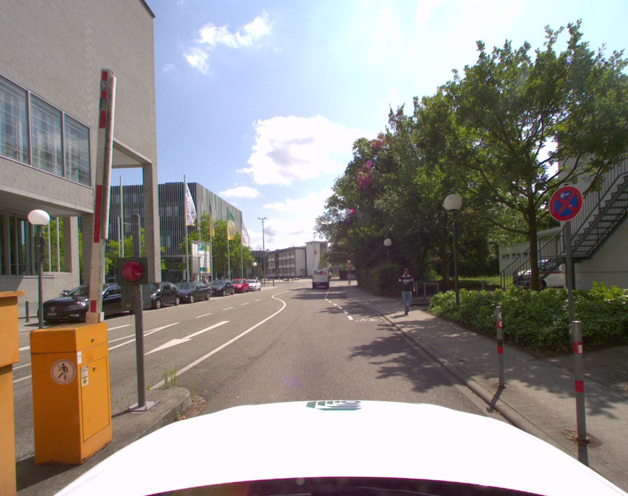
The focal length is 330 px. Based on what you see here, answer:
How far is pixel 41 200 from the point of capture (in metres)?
14.2

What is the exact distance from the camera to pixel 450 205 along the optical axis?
1068 cm

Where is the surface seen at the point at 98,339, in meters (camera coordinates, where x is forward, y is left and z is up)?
(2.78, 1.76, -0.74)

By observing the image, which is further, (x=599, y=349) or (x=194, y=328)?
(x=194, y=328)

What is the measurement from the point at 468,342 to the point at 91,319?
645 centimetres

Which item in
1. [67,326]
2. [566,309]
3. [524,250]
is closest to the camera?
[67,326]

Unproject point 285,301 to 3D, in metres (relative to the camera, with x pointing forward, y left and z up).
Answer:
(21.13, 1.77, -3.37)

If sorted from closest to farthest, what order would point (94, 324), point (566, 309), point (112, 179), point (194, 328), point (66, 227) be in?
1. point (94, 324)
2. point (112, 179)
3. point (566, 309)
4. point (194, 328)
5. point (66, 227)

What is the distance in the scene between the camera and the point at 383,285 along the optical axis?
73.7ft

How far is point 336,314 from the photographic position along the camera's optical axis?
509 inches

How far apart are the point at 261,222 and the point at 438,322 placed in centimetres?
6806

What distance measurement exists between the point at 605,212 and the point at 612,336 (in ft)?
31.4

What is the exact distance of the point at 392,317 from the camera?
11.2 meters

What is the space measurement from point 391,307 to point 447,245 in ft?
45.4

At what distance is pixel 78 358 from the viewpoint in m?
2.61

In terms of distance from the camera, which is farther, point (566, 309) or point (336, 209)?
point (336, 209)

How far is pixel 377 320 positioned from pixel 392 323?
0.88 meters

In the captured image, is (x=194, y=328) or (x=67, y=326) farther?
(x=194, y=328)

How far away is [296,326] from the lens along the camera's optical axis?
10229mm

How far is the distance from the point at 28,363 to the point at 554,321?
9.77m

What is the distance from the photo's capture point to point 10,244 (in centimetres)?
1548

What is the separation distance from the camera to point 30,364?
6.28 metres

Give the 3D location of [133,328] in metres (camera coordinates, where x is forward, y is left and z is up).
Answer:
(3.50, 1.86, -0.83)
